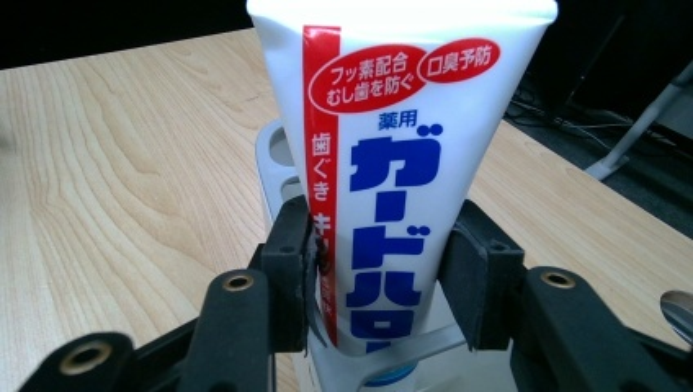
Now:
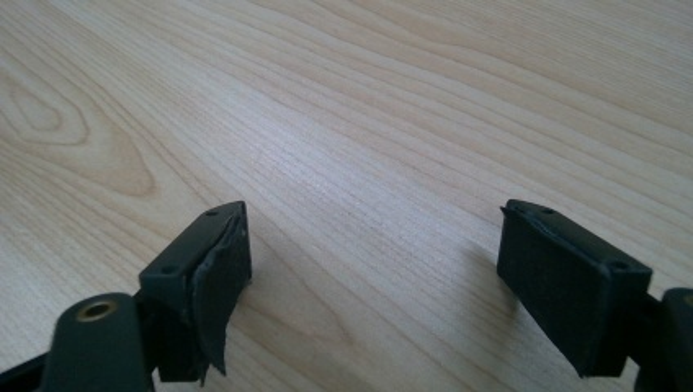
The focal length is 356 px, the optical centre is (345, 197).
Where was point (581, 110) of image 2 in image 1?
out of view
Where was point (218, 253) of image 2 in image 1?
on the gripper
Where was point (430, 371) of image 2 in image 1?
out of view
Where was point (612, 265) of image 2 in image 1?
on the gripper
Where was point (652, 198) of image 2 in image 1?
out of view
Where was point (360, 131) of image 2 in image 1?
out of view
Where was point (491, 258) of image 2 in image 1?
out of view
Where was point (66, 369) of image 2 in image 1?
on the gripper
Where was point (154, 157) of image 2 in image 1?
out of view
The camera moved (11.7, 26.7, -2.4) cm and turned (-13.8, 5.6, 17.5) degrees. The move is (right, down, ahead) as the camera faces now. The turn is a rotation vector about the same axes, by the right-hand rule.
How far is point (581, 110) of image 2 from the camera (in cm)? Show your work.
In image 1: out of view, so can't triangulate
Estimated depth ≈ 14.0 cm
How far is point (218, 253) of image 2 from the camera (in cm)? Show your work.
In image 1: it moves with the camera, so can't triangulate
Estimated depth ≈ 7.1 cm
